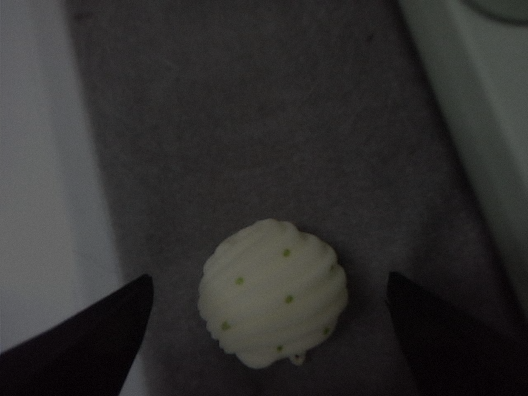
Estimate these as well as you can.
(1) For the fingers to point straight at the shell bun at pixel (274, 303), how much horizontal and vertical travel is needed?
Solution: Right 0 centimeters, down 1 centimeter.
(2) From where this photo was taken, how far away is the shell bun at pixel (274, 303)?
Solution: Approx. 13 centimeters.
